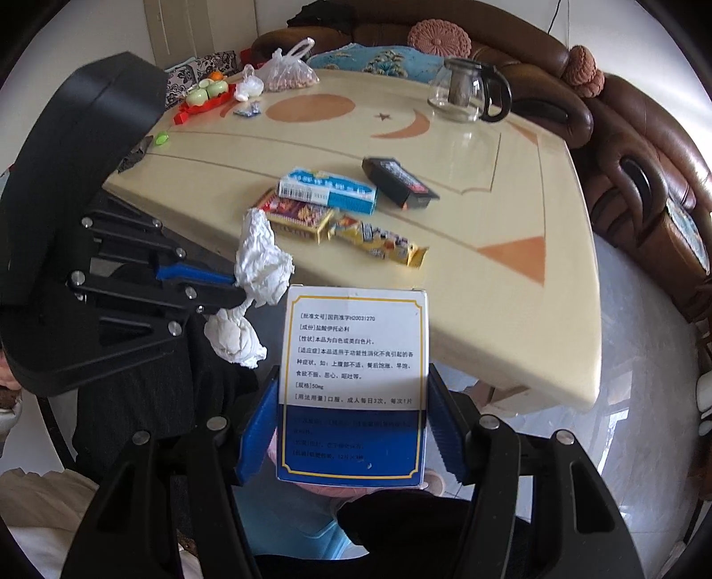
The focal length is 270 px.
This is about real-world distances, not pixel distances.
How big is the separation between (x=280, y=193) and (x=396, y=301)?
0.235 metres

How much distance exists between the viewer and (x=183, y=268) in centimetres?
13.1

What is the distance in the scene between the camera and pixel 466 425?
0.072 m

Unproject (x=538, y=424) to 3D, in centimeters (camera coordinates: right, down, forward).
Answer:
(54.0, 35.9, 59.9)

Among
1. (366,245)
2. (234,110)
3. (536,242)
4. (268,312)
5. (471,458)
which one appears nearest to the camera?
(471,458)

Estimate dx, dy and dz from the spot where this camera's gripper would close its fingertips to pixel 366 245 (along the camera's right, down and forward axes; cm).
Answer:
(1.3, -9.5, 15.2)

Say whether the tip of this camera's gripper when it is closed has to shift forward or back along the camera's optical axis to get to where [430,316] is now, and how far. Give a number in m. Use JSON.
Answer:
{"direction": "forward", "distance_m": 0.130}

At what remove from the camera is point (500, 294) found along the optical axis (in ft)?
0.891

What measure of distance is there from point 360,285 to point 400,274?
4.4cm

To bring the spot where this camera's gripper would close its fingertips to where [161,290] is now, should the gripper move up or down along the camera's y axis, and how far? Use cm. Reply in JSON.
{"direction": "up", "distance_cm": 4.2}

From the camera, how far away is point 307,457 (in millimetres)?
92

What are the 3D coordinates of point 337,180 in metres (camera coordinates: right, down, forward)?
(-0.018, -0.143, 0.302)

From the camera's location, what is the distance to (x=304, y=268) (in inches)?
11.41

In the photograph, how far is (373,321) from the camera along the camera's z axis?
0.109 meters

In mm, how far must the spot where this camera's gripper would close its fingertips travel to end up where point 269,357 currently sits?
638

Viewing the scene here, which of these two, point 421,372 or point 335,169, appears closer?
point 421,372

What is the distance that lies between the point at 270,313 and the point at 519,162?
0.740 metres

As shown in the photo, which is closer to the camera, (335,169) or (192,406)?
(192,406)

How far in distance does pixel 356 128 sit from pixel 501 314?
413 millimetres

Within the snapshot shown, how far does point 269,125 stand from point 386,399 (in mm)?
570

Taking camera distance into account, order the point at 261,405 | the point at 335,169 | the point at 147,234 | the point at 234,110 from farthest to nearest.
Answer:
the point at 234,110, the point at 335,169, the point at 147,234, the point at 261,405

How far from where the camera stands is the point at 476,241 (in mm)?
307

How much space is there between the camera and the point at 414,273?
0.282 metres

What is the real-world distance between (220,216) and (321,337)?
306 millimetres

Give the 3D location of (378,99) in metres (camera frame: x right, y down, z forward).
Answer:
(0.064, -0.487, 0.530)

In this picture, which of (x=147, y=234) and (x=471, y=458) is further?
(x=147, y=234)

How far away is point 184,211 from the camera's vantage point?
0.340 meters
